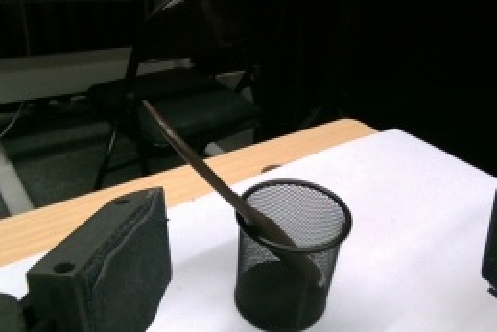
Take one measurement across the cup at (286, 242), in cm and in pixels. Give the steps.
Real size ≈ 12.8 cm
Edge pixels: (261, 329), (304, 183)
Size in the image = sqrt((304 - 261)^2 + (329 - 183)^2) = 152 px
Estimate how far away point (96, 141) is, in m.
1.80
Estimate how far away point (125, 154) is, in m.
1.61
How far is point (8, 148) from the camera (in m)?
1.67
